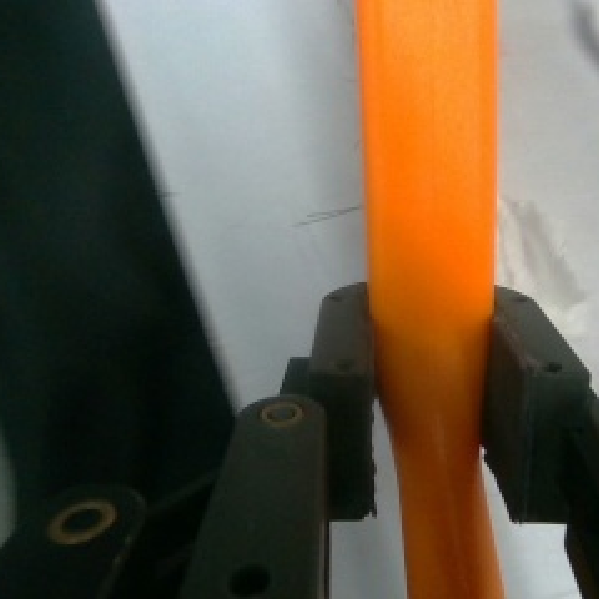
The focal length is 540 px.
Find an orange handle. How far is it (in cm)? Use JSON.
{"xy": [425, 38], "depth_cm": 7.9}
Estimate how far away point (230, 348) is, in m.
0.17
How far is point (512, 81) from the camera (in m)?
0.16
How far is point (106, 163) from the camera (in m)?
0.18
